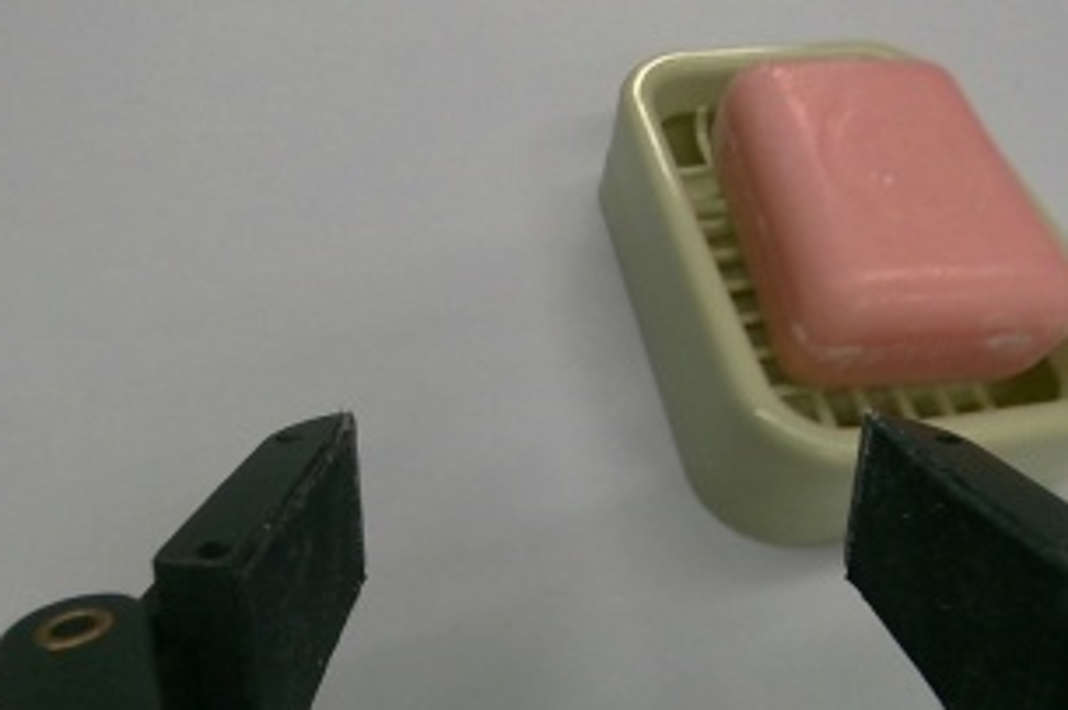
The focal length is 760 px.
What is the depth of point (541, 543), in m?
0.153
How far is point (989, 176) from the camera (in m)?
0.153
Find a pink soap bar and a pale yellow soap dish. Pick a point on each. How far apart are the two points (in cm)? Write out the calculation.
Pink soap bar: pixel (908, 267), depth: about 14.0 cm
Pale yellow soap dish: pixel (765, 428), depth: about 13.9 cm
Offset in the image plane: about 4.0 cm
Depth offset = 14.0 - 13.9 = 0.1 cm
Total distance = sqrt(offset in the image plane^2 + depth offset^2) = sqrt(4.0^2 + 0.1^2) = 4.0 cm
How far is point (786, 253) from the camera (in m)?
0.150
